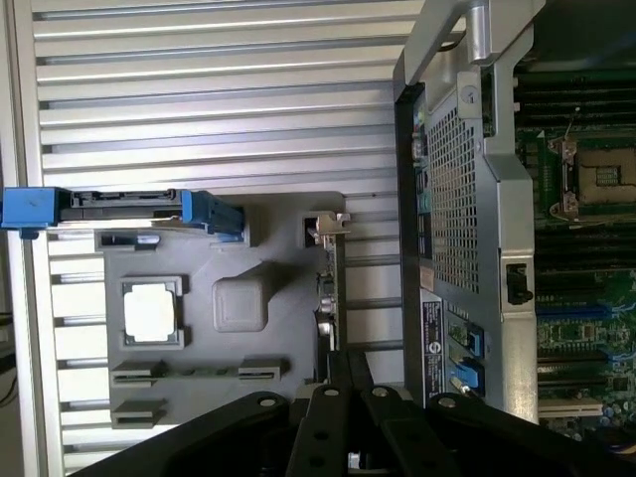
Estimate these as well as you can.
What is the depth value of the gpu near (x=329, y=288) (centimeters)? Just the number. 28.1
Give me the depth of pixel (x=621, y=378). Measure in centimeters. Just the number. 33.6
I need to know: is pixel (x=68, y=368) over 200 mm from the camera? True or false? true
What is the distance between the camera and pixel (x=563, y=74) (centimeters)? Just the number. 33.1
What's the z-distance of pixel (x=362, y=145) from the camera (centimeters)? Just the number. 35.7
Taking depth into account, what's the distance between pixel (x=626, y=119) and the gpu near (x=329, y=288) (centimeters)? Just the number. 29.6
